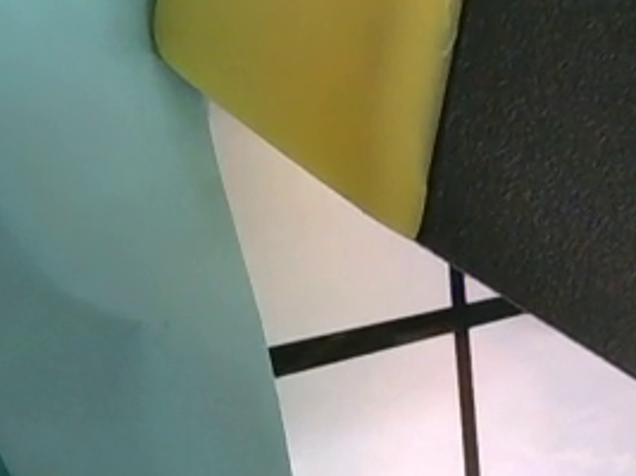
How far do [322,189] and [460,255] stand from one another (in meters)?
0.044

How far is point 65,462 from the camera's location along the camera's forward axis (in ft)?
0.324

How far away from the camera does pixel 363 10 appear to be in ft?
0.281

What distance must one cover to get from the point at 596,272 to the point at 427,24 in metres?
0.026

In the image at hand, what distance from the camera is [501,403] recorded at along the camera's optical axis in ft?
0.509

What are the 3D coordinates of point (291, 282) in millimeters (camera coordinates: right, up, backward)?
(-3, -6, -122)

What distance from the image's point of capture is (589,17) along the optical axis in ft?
0.257

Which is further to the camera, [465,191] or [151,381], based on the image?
[151,381]

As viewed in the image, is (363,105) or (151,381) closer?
(363,105)

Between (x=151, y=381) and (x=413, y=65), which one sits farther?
(x=151, y=381)

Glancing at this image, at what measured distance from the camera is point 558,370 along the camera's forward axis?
0.168 metres

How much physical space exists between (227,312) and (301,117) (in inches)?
1.25

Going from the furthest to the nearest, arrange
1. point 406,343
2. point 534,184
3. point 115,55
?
point 406,343 > point 115,55 > point 534,184

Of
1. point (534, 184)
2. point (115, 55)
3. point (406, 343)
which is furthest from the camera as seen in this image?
point (406, 343)

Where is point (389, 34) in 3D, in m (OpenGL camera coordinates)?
(0.006, 0.018, -0.084)

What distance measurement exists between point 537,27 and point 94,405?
0.192 feet

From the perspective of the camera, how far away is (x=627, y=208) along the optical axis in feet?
0.262

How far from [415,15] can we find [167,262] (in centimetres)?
4.3

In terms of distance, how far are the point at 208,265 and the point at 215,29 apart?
2.8 cm

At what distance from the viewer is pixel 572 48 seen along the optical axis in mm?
79

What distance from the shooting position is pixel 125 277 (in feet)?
0.344

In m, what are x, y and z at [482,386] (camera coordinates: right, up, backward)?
(0.027, -0.024, -0.151)

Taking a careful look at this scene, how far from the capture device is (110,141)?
0.105 meters
